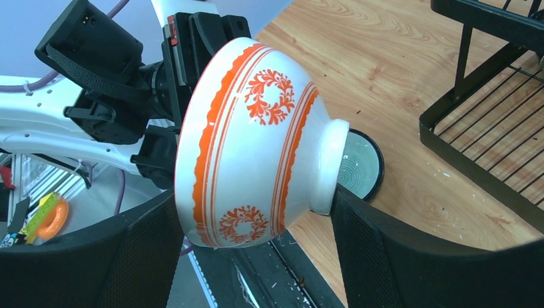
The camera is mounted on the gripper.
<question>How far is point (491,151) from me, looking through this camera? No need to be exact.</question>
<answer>Looks like 0.36 m.</answer>
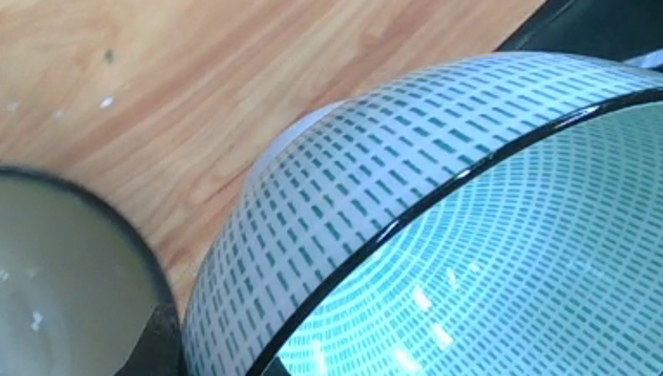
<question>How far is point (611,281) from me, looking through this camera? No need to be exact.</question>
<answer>Looks like 0.17 m.</answer>
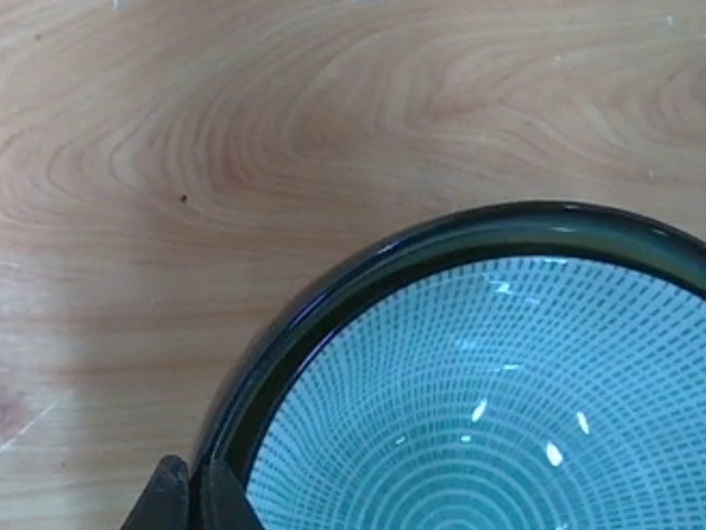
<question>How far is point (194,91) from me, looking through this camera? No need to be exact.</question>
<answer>Looks like 0.21 m.</answer>
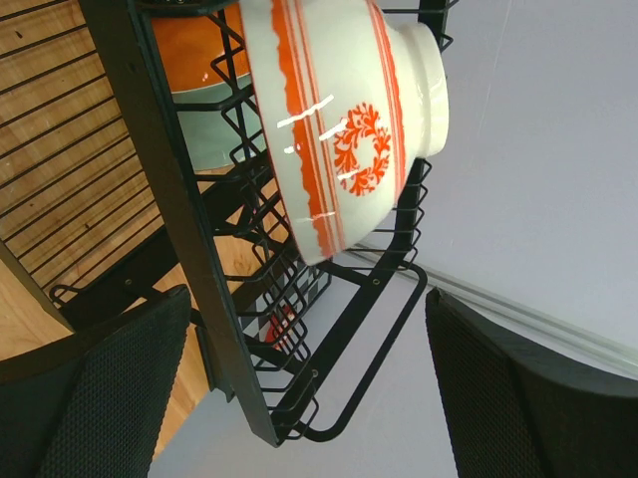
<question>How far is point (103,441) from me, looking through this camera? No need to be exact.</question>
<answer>Looks like 0.09 m.</answer>
